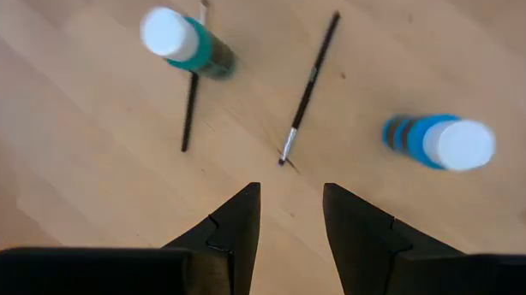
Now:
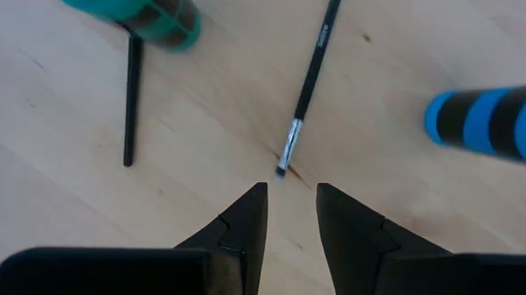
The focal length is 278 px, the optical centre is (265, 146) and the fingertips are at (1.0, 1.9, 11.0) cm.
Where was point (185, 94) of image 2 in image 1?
[223, 108]
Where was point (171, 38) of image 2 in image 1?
[218, 74]
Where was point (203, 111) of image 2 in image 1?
[234, 119]
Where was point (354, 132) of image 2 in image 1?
[332, 138]
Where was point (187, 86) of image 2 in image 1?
[225, 103]
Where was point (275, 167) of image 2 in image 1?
[278, 159]
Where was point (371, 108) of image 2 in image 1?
[345, 123]
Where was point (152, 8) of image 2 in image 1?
[209, 63]
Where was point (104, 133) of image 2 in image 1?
[171, 130]
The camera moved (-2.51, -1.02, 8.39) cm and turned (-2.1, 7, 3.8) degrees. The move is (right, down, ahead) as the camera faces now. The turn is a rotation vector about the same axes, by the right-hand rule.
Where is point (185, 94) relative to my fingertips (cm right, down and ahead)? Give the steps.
In image 1: (223, 108)
Lens distortion: small
With the camera's turn undone = (223, 108) rotated by (2.1, -7, -3.8) degrees = (184, 100)
Disparity in y = 100 - 94 = 6 px, too small to triangulate
Depth ≈ 16.6 cm
Right of the camera = (x - centre x) * depth / focal length = (185 - 265) * 16.6 / 278 = -4.8 cm
Down from the camera = (y - centre y) * depth / focal length = (94 - 146) * 16.6 / 278 = -3.1 cm
Offset = (right, down, depth) - fingertips = (-4.8, -3.1, 16.6) - (1.0, 1.9, 11.0) = (-5.8, -5.0, 5.6) cm
Between the fingers? no
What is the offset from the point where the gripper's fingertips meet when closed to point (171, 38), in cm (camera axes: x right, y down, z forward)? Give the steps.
In image 1: (218, 74)
Lens distortion: small
With the camera's turn undone = (218, 74) rotated by (2.1, -7, -3.8) degrees = (176, 65)
Disparity in y = 65 - 38 = 27 px
Pixels from centre = 65 - 146 = -81 px
Depth = (focal length * move down - pixels from centre * move ahead) / disparity = (278 * (-1.02) - (-81) * 8.39) / 27 = (-283.56 - (-679.59)) / 27 = 396.03 / 27 = 14.7 cm
Right of the camera = (x - centre x) * depth / focal length = (171 - 265) * 14.7 / 278 = -5.0 cm
Down from the camera = (y - centre y) * depth / focal length = (38 - 146) * 14.7 / 278 = -5.7 cm
Offset = (right, down, depth) - fingertips = (-5.0, -5.7, 14.7) - (1.0, 1.9, 11.0) = (-6.0, -7.6, 3.7) cm
Between the fingers? no
